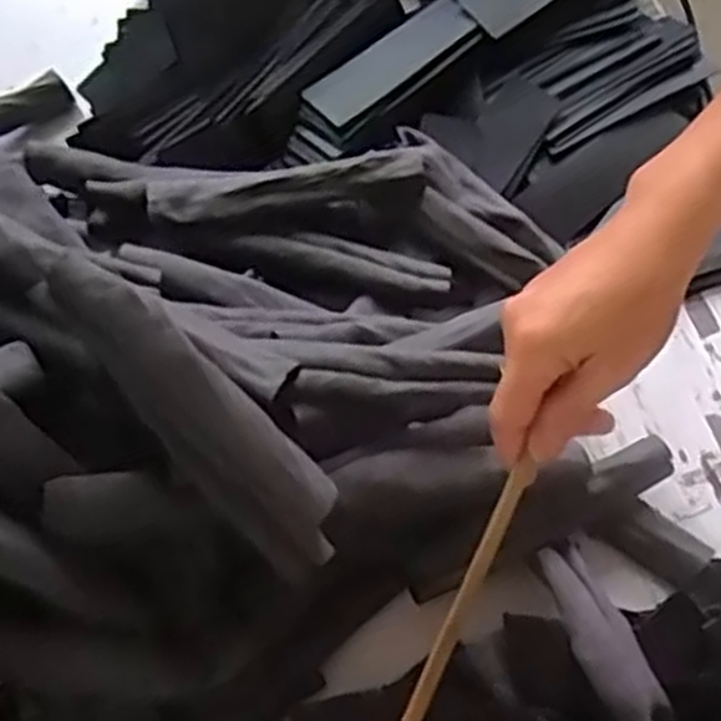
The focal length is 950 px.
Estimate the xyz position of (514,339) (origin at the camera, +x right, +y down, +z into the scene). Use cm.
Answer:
(7.2, -1.0, 43.3)

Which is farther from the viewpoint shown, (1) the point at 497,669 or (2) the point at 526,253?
(2) the point at 526,253

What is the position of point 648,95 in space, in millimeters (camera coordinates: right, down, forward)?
(226, -207, 722)

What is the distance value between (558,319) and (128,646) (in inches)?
11.88

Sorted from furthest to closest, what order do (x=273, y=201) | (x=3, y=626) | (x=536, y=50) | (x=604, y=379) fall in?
(x=536, y=50) > (x=273, y=201) > (x=3, y=626) > (x=604, y=379)

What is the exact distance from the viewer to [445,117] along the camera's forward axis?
0.731 meters

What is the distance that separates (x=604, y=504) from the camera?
60.1 centimetres

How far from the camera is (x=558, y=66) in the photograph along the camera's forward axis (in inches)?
29.10

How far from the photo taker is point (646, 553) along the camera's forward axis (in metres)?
0.609

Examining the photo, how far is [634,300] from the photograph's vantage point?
1.393ft

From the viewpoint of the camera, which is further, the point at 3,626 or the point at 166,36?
the point at 166,36

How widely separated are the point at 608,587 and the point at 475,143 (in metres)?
0.346

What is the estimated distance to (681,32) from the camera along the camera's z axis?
74.1 centimetres

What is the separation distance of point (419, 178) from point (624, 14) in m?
0.240

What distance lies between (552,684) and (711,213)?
0.282 meters

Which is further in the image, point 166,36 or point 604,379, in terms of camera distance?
point 166,36

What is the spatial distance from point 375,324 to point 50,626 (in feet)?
0.833

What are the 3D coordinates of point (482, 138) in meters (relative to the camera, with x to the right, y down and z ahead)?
(0.096, -0.171, 0.727)

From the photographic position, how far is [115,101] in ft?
2.484

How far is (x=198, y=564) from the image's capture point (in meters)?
0.550

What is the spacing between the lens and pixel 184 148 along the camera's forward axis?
0.717 m

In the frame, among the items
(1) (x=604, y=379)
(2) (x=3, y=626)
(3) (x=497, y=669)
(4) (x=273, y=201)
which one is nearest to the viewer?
(1) (x=604, y=379)

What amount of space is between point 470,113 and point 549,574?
14.33 inches
